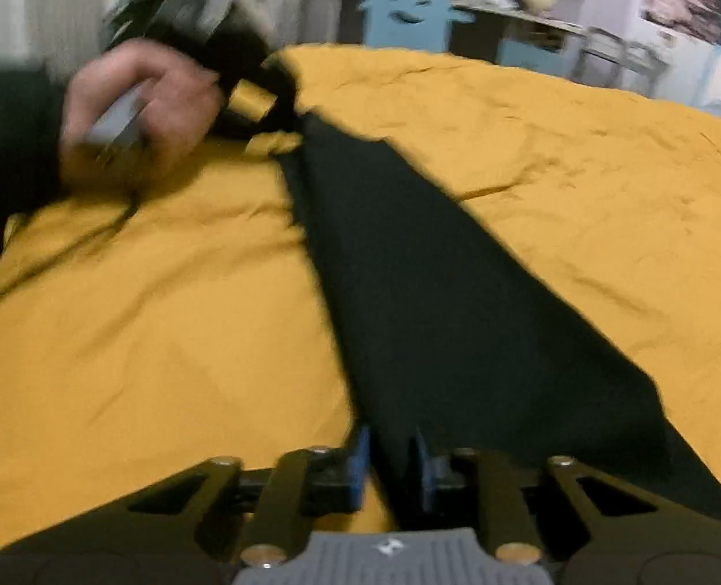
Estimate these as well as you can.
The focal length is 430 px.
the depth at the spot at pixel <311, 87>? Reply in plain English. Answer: The camera depth at the spot at pixel <311, 87> is 583 mm.
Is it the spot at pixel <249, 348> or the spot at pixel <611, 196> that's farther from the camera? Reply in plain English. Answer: Of the spot at pixel <249, 348> and the spot at pixel <611, 196>, the one with the larger depth is the spot at pixel <611, 196>.
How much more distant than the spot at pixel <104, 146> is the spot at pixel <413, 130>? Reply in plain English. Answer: Behind the spot at pixel <104, 146>, at a greater camera distance, sits the spot at pixel <413, 130>, by 261 mm.
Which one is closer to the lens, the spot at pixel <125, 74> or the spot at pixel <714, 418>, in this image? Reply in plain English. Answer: Comparing how far the spot at pixel <125, 74> and the spot at pixel <714, 418> are from the camera, the nearer is the spot at pixel <714, 418>.
